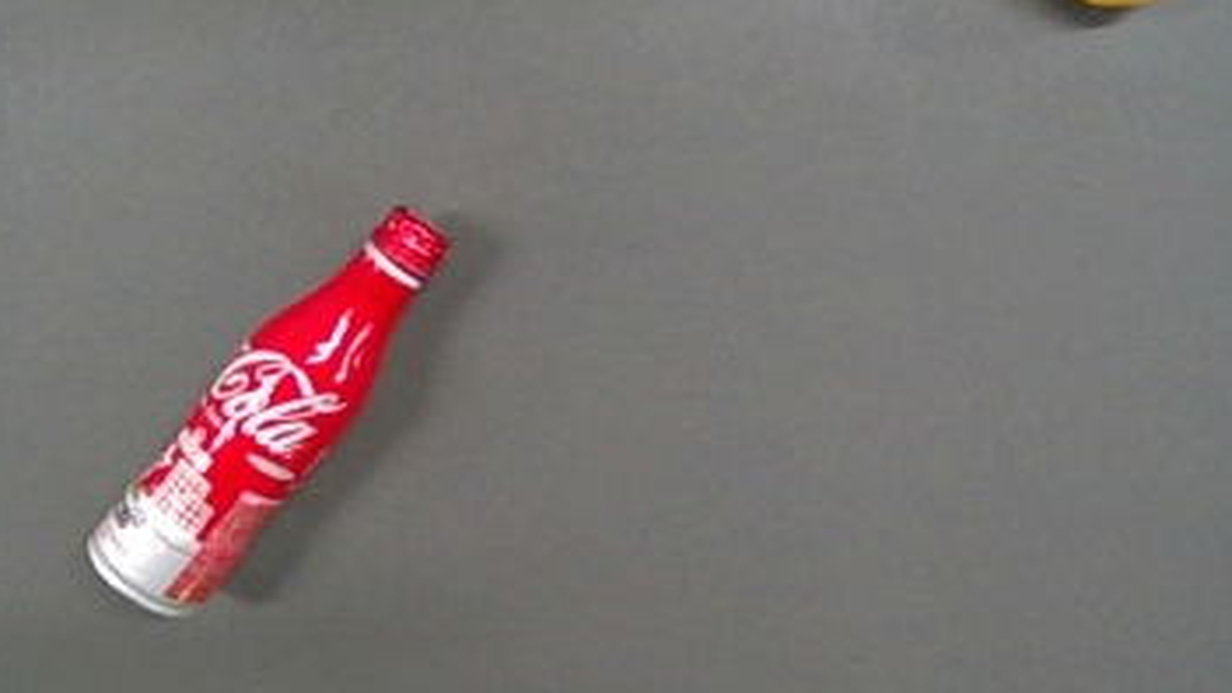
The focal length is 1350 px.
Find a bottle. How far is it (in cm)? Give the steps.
Location: (292, 393)
Opposite edges: (128, 594), (429, 221)
Size in pixels = sqrt((429 - 128)^2 + (594 - 221)^2) = 479 px
Real size: about 18.7 cm
Depth = focal length * real size / size in pixels = 1350 * 18.7 / 479 = 52.7 cm
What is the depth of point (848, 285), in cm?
56.4
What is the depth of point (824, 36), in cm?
55.3
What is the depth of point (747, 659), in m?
0.580
